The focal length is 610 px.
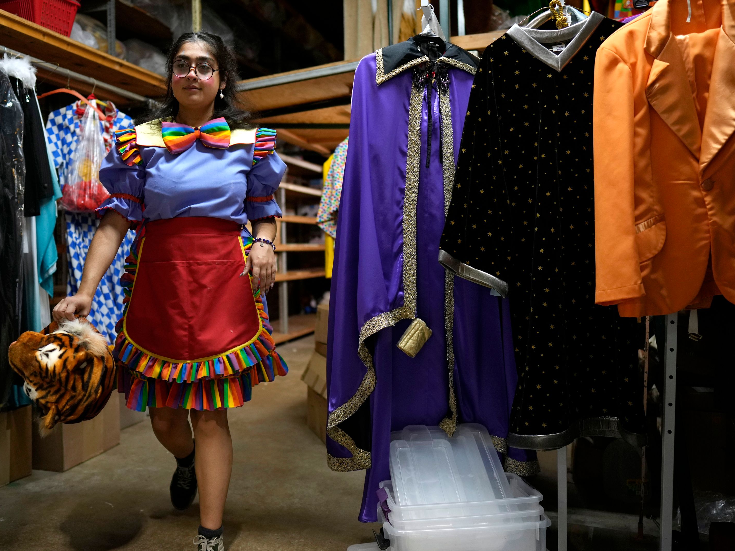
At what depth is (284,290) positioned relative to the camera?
572 centimetres

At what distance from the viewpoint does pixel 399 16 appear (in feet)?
10.2

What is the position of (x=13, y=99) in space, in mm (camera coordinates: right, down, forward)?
(-1432, -710, 2362)

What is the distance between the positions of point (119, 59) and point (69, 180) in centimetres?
80

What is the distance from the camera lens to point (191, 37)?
5.95 feet

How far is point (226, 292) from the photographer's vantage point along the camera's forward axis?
1773 mm

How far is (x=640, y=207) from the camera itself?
146 centimetres

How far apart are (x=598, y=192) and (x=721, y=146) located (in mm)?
274

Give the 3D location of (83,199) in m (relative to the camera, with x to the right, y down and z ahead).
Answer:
(-1.35, -0.36, 2.80)

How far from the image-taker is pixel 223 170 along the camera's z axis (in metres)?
1.78

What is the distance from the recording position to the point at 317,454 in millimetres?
2857

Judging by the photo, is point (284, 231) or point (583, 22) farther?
point (284, 231)

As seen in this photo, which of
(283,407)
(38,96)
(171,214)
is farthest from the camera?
(283,407)

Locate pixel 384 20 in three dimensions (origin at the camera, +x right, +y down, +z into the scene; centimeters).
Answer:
(9, -134, 318)

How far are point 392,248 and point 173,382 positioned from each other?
747 millimetres

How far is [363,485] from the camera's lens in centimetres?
238

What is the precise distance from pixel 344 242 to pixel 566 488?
4.01 ft

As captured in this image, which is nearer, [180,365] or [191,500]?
[180,365]

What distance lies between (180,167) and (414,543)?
1.21 metres

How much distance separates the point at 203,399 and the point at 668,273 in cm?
126

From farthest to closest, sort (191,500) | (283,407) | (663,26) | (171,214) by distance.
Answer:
(283,407) > (191,500) > (171,214) > (663,26)

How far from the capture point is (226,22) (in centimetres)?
473

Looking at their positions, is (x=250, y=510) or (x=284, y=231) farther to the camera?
(x=284, y=231)
